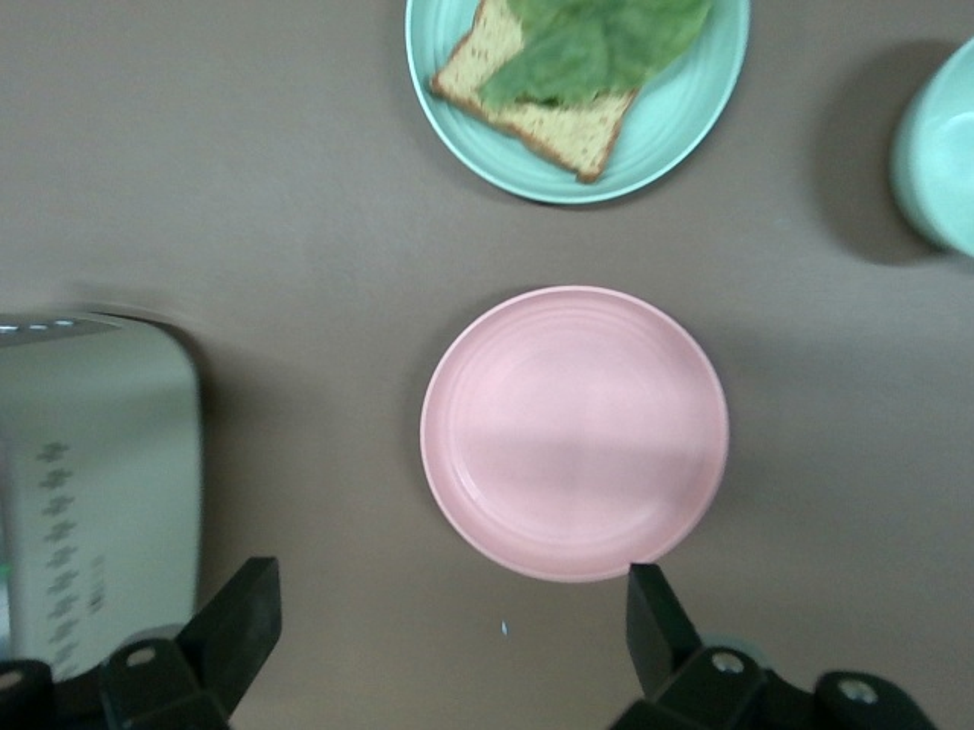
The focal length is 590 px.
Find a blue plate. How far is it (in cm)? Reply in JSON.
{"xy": [677, 107], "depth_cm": 36.0}
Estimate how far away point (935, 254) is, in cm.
37.4
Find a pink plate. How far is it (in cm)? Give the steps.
Pixel: (572, 437)
Endpoints: (422, 434), (728, 434)
Size in the image = 728 - 422 = 306 px
Actual size ≈ 20.4 cm
Distance = focal length · actual size / size in the image = 590 · 20.4 / 306 = 39.3 cm
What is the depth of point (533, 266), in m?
0.389
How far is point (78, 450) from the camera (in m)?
0.289
